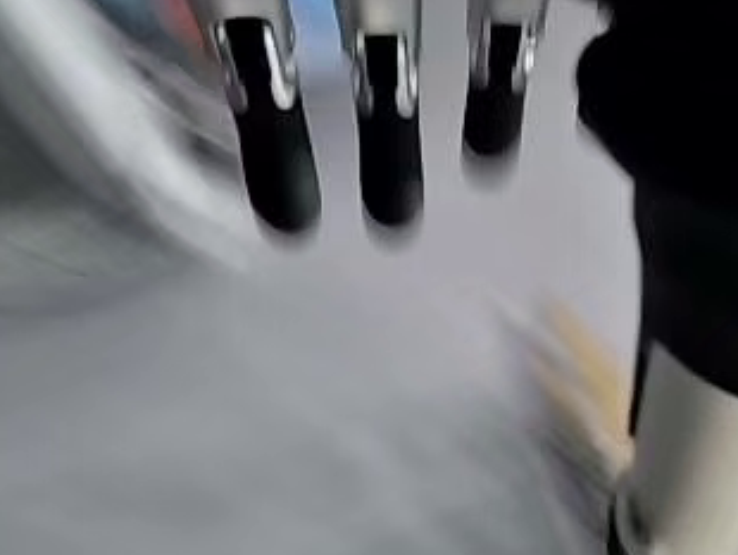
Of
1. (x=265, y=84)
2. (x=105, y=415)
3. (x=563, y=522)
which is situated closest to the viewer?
(x=265, y=84)

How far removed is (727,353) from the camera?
0.182 m

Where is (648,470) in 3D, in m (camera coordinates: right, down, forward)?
(0.091, 0.063, 0.234)

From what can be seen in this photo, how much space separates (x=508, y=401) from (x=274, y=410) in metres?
0.222

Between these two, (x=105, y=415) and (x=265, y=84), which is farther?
(x=105, y=415)

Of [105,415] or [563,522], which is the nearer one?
[563,522]

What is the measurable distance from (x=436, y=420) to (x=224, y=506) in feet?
0.656

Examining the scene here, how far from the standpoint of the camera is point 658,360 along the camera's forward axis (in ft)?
0.673

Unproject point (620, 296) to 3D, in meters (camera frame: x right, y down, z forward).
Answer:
(0.253, 0.019, 0.732)

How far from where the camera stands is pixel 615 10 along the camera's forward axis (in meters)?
0.137

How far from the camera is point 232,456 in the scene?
0.713 metres

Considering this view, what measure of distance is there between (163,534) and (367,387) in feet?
0.706

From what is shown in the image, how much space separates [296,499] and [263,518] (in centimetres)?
3.1

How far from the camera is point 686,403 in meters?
0.204

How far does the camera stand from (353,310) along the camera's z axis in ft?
2.564

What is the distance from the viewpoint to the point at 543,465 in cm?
64.8

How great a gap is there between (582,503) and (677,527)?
411 millimetres

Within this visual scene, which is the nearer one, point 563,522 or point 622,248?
point 563,522

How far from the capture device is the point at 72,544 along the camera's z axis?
2.269 ft

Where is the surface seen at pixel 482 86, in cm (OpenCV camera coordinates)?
(2.9, -5.0, 19.5)

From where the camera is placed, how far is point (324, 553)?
642mm

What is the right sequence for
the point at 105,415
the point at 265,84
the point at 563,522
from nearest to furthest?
the point at 265,84
the point at 563,522
the point at 105,415

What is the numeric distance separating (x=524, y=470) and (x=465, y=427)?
6.8cm
